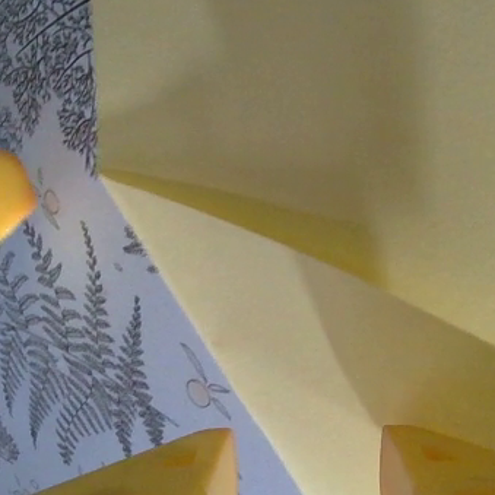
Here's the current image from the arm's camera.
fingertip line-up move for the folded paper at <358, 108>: right: 0.9 centimeters / up: 5.1 centimeters
